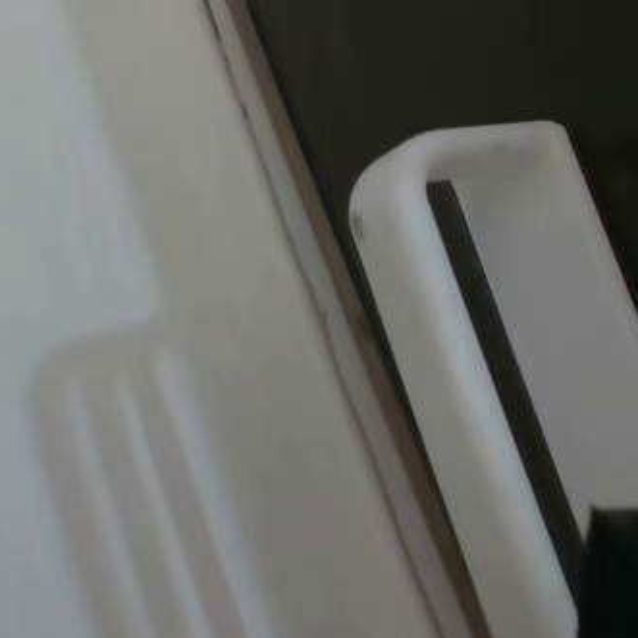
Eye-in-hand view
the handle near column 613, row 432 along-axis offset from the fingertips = 5 cm
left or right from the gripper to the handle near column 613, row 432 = right
